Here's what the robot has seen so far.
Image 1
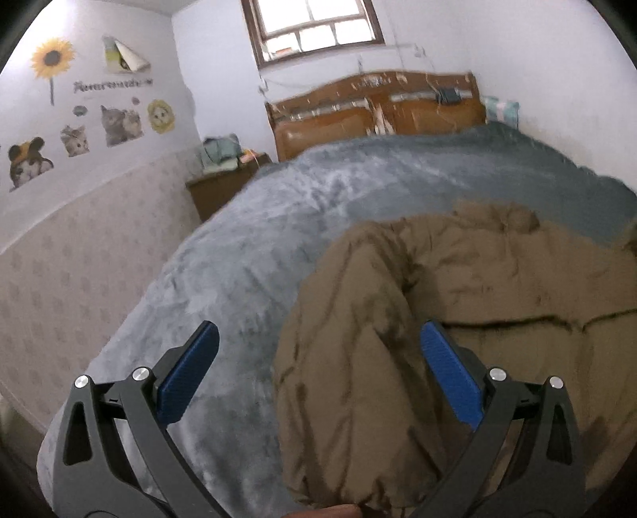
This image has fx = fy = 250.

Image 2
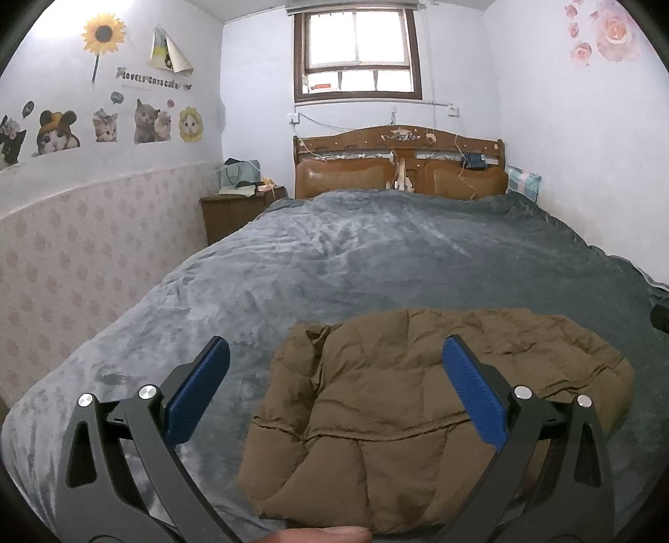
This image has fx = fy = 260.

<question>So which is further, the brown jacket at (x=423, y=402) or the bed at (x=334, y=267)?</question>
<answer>The bed.</answer>
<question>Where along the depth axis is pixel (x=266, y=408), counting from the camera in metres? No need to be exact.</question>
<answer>0.2 m.</answer>
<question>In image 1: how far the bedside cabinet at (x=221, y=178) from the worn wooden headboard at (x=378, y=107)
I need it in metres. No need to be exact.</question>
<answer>1.3 m.</answer>
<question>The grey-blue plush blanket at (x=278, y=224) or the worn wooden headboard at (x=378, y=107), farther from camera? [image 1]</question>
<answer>The worn wooden headboard.</answer>
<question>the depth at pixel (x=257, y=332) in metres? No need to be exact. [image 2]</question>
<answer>0.5 m.</answer>
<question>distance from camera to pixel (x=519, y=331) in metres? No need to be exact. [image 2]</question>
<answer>0.3 m.</answer>
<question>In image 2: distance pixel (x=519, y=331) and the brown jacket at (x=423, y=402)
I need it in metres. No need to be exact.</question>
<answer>0.2 m.</answer>
